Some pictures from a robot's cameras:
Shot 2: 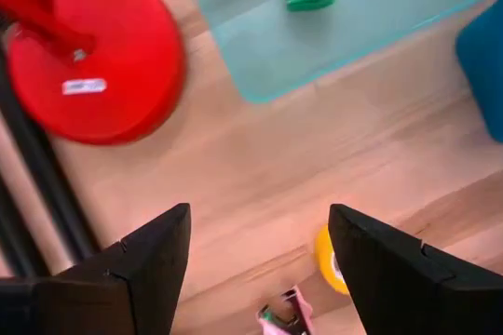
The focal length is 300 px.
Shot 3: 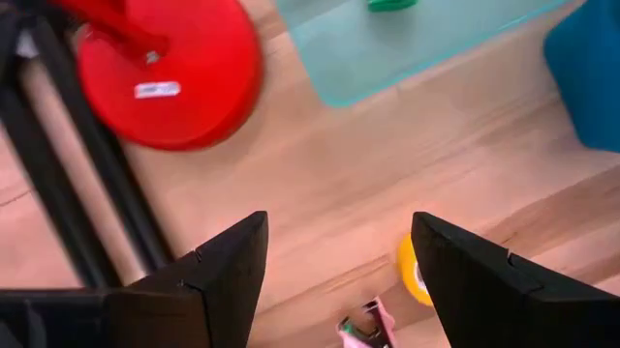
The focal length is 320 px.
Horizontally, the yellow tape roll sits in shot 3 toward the right.
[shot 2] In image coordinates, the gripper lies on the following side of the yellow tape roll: left.
